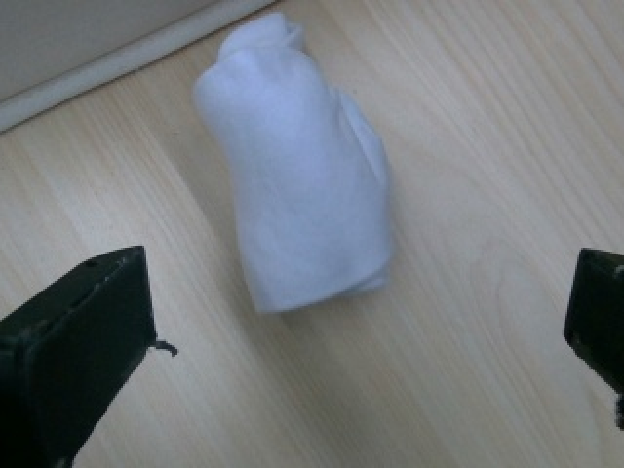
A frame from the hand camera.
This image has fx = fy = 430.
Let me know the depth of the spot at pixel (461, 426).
About 7.2 in.
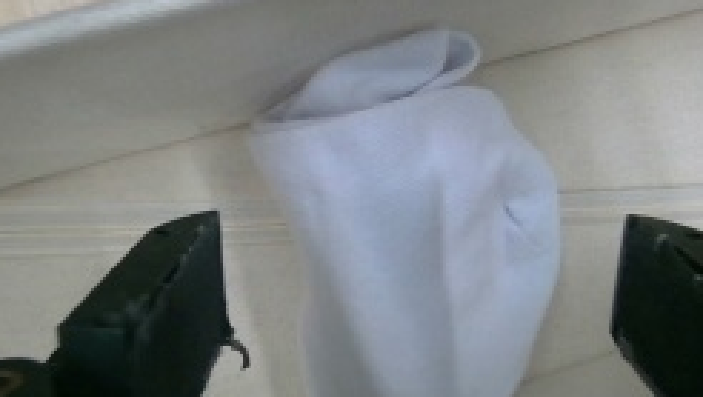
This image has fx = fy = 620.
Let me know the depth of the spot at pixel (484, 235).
About 6.8 in.
